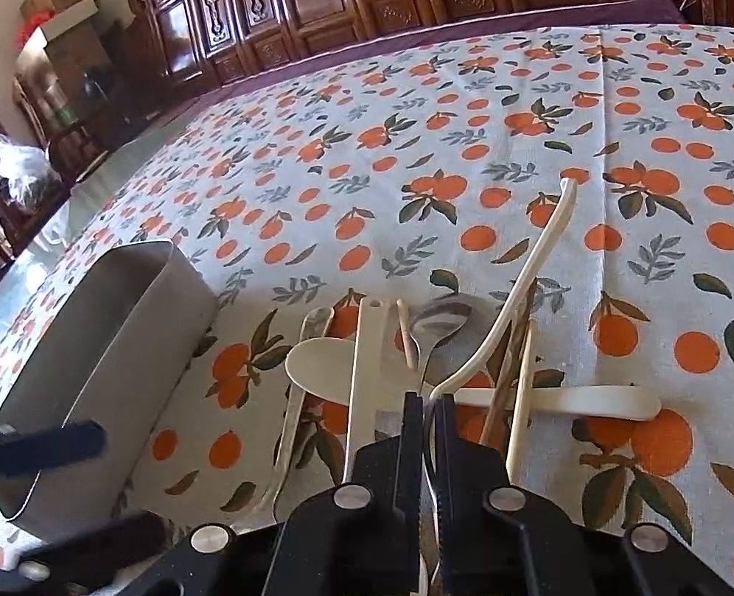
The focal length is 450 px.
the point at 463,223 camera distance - 10.3 in
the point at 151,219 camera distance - 19.1 in
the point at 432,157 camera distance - 13.0 in
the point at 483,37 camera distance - 20.1 in
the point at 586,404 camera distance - 6.0 in
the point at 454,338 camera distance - 8.2 in
